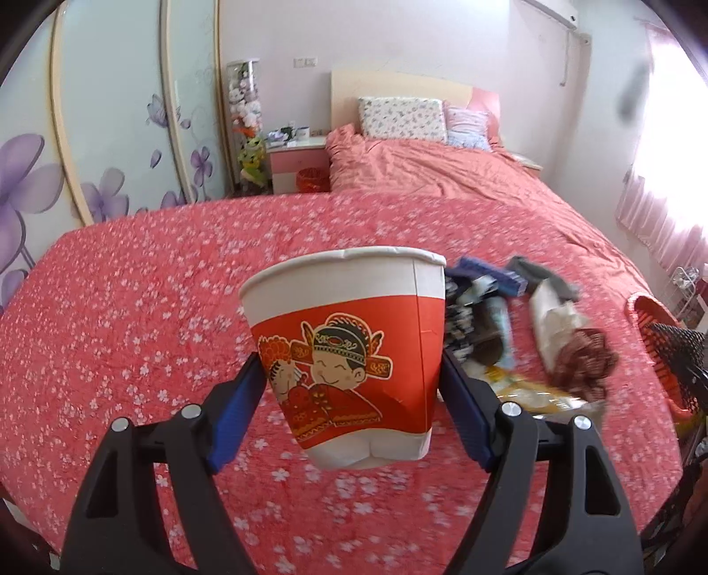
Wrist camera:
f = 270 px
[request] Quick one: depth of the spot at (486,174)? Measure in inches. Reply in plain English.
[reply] The estimated depth of the spot at (486,174) from the camera is 54.3 inches.
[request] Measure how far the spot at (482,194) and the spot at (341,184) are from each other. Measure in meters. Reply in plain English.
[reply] As the crow flies, the spot at (482,194) to the spot at (341,184) is 0.680 meters.
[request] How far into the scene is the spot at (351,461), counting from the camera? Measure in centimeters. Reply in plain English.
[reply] In this image, the depth of the spot at (351,461) is roughly 9.1 centimeters.
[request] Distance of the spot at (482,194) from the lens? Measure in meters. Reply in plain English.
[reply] The z-distance from the camera to the spot at (482,194) is 1.141 meters.
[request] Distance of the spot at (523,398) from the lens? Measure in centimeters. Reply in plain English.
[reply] Relative to the camera, the spot at (523,398) sits at a depth of 15.5 centimeters.
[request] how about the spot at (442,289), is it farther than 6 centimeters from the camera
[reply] Yes.
